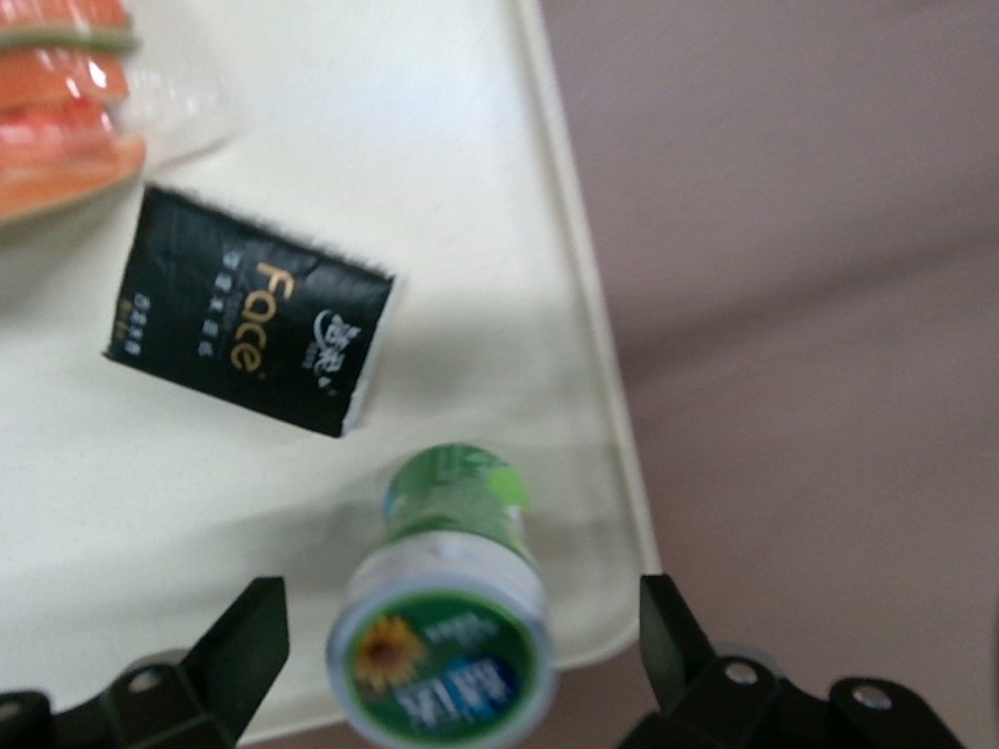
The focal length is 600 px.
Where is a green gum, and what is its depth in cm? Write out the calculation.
Position in the image: (445, 626)
Edges: (345, 596), (545, 596)
Size in the image = 545 − 345 = 200 px
True size ≈ 4.7 cm
Distance = focal length × true size / size in the image = 600 × 4.7 / 200 = 14.1 cm
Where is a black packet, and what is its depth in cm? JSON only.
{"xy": [252, 331], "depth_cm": 17.0}
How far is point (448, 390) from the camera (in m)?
0.21
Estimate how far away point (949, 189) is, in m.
0.20
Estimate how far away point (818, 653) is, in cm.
24.6
